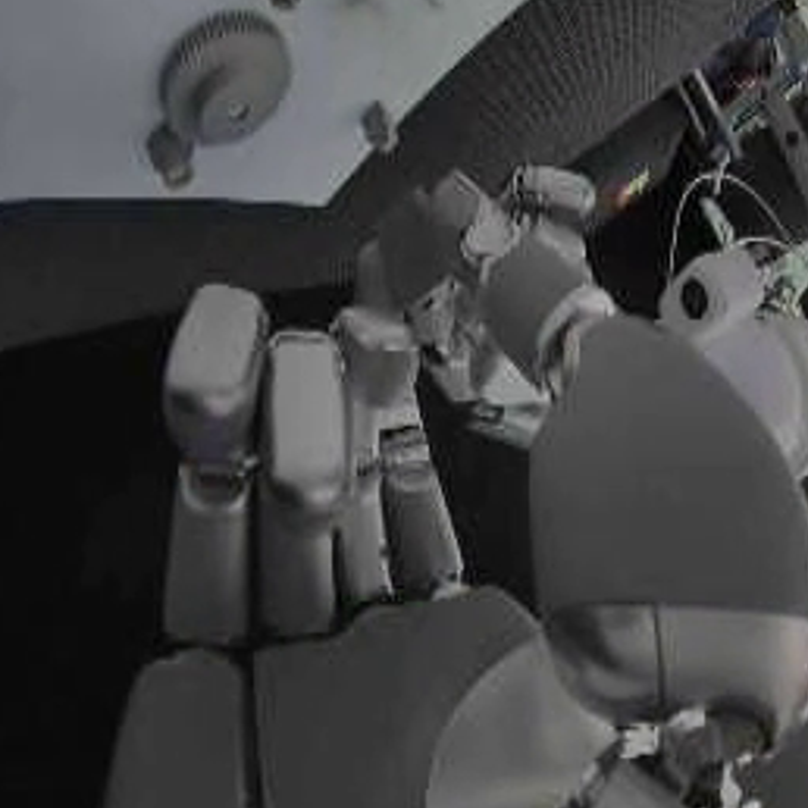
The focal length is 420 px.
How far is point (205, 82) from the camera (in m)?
0.141
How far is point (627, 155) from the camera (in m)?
1.214
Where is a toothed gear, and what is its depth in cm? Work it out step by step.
Position in the image: (227, 76)
Edge pixels: (225, 14), (225, 142)
Apparent size = 142 - 14 = 128 px
Actual size ≈ 4.7 cm
Distance from the camera = focal length × actual size / apparent size = 420 × 4.7 / 128 = 15.4 cm
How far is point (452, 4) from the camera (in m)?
0.207
